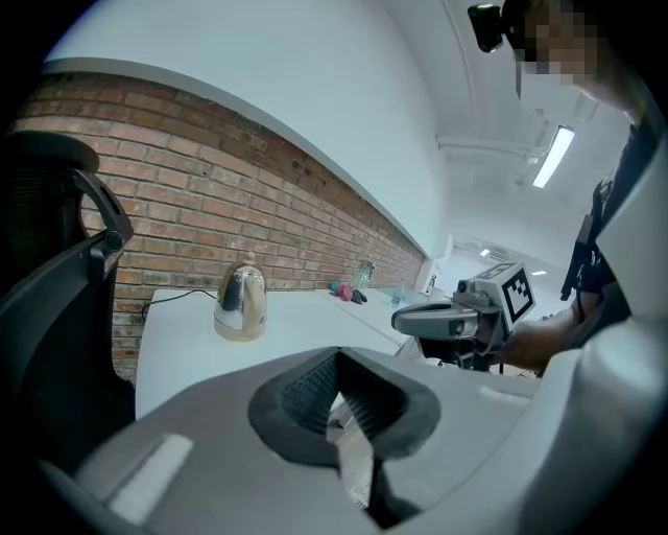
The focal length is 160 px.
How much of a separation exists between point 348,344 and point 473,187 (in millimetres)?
4082

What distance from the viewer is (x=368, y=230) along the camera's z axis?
4.164 feet

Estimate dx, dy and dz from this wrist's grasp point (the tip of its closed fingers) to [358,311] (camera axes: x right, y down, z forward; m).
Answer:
(0.111, 0.203, 0.762)

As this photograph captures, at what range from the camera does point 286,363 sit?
0.263 feet

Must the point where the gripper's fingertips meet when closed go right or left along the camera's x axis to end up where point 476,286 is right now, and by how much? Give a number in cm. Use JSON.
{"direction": "right", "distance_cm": 18.6}

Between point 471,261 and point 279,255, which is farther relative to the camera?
point 471,261

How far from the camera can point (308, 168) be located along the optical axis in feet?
2.348

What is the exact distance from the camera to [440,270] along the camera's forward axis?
4.996 meters

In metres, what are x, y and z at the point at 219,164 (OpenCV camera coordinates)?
(-0.437, -0.379, 0.443)

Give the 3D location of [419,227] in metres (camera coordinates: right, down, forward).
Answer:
(1.005, -0.489, 1.792)

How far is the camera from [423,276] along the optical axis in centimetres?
317.2

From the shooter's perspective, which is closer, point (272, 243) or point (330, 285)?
point (272, 243)

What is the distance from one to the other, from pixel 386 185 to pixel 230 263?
3.500 ft

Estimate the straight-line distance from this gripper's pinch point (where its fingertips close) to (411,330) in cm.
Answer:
11.0

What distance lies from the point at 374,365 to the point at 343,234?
102.4cm

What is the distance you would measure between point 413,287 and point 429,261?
0.665 meters

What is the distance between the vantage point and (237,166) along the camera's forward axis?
49.2 centimetres

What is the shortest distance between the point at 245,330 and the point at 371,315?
67.9cm

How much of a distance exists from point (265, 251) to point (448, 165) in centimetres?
349.6

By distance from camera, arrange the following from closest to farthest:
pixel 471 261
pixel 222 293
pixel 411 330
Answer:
pixel 411 330 → pixel 222 293 → pixel 471 261

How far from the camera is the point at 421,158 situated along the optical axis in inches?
52.87

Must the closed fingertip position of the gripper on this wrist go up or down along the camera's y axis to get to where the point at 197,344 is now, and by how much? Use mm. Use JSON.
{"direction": "down", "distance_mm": 142}

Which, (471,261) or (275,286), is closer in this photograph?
(275,286)

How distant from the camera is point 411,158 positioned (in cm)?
118.8

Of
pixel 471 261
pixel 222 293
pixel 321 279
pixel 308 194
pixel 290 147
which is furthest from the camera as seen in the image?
pixel 471 261

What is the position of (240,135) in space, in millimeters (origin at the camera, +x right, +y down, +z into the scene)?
(-376, -511, 448)

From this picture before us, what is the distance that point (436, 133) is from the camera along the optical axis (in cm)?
153.8
